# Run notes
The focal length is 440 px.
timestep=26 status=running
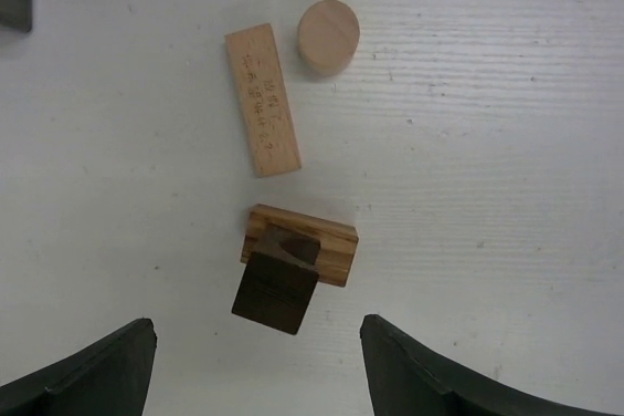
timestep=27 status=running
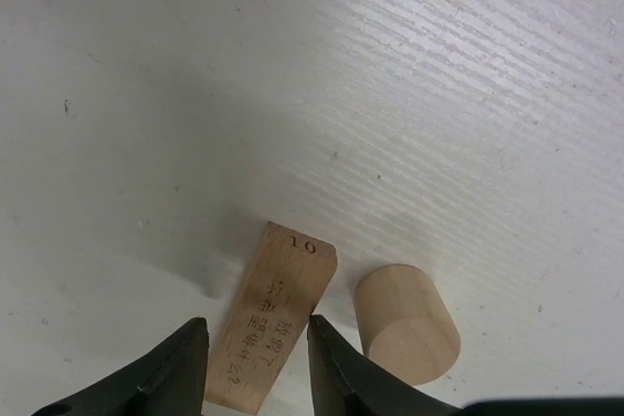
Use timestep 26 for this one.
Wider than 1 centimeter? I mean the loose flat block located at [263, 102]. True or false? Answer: True
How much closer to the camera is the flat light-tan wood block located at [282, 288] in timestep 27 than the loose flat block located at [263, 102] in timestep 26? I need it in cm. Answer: 8.4 centimeters
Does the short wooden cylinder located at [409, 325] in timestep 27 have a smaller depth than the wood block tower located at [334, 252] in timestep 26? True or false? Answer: True
